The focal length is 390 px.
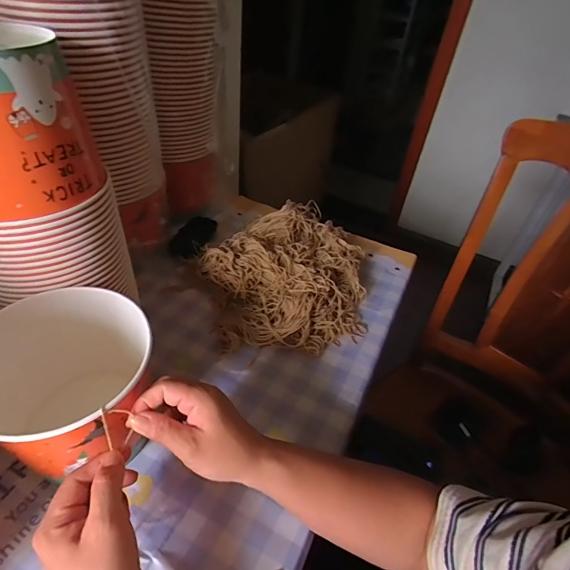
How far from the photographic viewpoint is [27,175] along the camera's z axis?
34.0 cm

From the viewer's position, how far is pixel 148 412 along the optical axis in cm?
33.2

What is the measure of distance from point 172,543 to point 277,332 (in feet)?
0.86

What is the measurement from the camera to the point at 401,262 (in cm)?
72.7

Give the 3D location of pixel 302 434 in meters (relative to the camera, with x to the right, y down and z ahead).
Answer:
(0.020, 0.175, 0.453)

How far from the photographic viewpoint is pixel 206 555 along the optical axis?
0.35 m

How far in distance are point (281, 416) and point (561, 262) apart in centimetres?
82.5

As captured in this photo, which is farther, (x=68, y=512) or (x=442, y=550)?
(x=442, y=550)

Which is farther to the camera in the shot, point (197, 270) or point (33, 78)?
point (197, 270)

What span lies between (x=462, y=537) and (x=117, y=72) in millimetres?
576

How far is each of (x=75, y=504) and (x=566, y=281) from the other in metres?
1.16

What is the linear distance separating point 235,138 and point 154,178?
1.964 ft

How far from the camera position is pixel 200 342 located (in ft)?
1.77

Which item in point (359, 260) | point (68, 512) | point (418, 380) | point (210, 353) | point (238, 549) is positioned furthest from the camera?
point (418, 380)

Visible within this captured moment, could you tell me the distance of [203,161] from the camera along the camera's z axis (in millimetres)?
699

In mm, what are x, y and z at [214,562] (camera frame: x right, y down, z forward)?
(-64, 251, 351)

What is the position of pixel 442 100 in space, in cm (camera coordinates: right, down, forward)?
(59.3, -69.4, 145.6)

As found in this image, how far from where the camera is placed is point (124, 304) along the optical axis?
1.312 ft

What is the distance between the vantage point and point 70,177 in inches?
14.45

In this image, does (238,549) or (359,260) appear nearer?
(238,549)

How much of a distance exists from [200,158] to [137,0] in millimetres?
269

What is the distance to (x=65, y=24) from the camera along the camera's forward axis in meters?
0.39

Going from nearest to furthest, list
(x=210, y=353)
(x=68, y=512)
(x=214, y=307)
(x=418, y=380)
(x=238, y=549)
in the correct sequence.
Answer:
(x=68, y=512) → (x=238, y=549) → (x=210, y=353) → (x=214, y=307) → (x=418, y=380)
